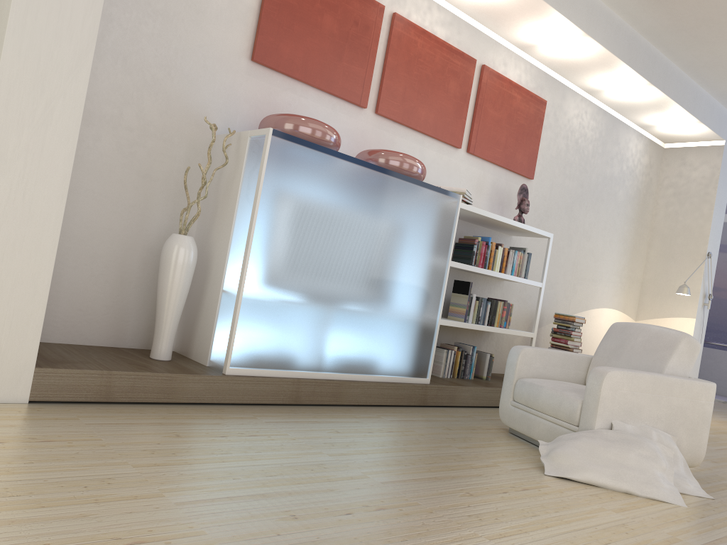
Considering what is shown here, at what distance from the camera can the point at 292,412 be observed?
358 cm

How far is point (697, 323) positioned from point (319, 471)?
6.42 meters

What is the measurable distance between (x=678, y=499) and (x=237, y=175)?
2902mm

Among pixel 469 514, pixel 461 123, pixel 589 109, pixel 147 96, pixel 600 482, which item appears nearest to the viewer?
pixel 469 514

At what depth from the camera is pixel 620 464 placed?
3175 millimetres

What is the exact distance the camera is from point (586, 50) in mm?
5695

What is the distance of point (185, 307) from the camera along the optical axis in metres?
3.95

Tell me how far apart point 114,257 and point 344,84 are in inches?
81.0

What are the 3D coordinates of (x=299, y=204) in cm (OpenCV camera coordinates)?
(-37, -40, 368)

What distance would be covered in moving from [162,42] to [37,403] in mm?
2178

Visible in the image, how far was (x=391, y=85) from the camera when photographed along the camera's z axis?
4.90 metres

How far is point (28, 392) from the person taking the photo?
2805 mm

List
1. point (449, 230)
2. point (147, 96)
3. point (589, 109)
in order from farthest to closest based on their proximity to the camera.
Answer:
point (589, 109), point (449, 230), point (147, 96)

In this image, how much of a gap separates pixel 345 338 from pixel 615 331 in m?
1.85

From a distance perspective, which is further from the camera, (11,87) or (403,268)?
(403,268)

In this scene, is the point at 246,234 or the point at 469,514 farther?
the point at 246,234

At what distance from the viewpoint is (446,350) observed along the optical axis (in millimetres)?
5089

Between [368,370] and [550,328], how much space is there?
324cm

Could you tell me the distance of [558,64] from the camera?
20.1ft

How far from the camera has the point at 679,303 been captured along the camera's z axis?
7.59 metres

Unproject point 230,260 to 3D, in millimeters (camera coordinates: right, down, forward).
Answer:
(-768, -72, 3634)

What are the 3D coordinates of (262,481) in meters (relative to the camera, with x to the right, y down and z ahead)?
(-0.38, 0.78, 2.33)

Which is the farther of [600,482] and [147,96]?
[147,96]
